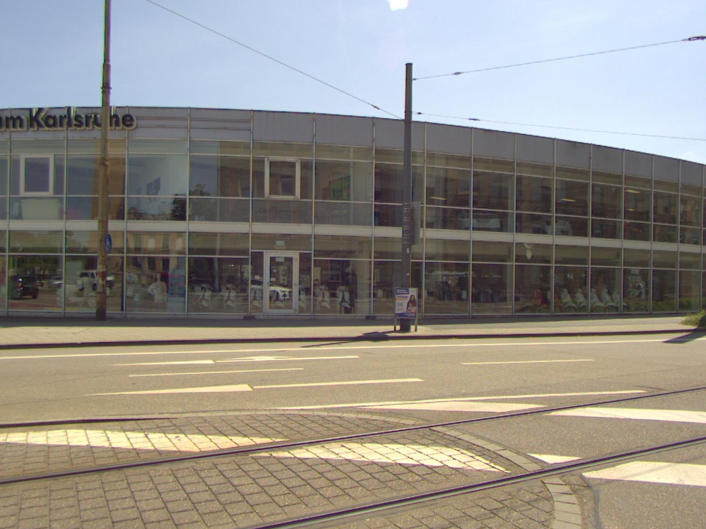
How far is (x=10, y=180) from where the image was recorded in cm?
2046

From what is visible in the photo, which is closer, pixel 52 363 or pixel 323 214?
pixel 52 363

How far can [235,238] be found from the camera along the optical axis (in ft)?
65.3

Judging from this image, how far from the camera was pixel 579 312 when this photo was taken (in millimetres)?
23364

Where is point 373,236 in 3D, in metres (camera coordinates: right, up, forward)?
(0.76, 1.01, 20.52)

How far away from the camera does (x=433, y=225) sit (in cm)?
2056

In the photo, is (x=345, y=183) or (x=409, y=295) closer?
(x=409, y=295)

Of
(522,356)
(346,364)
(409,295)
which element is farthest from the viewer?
(409,295)

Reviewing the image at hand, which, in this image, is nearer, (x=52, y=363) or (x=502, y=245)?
(x=52, y=363)

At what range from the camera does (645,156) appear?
26005 millimetres

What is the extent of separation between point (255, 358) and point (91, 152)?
533 inches

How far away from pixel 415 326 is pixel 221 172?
12.1m

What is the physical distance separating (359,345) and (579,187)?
19699 mm

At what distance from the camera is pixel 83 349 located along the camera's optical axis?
11.2 m

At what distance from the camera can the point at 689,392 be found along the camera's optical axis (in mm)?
7590

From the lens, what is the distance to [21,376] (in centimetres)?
780

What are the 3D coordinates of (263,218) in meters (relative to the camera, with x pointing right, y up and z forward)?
(-3.20, 1.56, 18.79)

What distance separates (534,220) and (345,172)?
8950 millimetres

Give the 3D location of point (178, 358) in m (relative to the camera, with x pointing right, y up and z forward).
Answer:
(-3.39, -1.75, 10.10)

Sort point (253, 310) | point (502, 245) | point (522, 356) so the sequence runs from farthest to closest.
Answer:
point (502, 245)
point (253, 310)
point (522, 356)

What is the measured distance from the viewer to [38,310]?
58.8ft

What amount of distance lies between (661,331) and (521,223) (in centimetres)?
842

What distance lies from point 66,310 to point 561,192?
2372 cm
